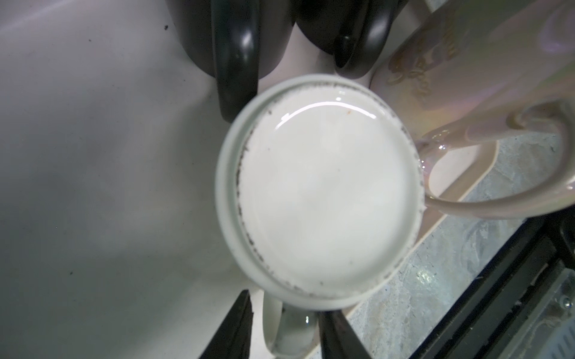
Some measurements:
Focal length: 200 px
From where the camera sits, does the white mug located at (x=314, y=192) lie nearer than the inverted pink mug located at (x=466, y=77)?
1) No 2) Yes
2
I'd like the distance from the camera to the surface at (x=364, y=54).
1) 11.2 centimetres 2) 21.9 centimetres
1
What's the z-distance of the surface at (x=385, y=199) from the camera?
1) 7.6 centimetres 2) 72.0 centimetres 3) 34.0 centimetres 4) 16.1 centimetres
1
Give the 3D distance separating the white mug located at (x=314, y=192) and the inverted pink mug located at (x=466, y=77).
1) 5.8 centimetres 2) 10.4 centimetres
2
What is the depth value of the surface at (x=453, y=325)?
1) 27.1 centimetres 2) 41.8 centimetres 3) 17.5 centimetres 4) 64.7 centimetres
3
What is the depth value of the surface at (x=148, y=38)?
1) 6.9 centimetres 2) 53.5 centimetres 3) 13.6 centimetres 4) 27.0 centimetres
3
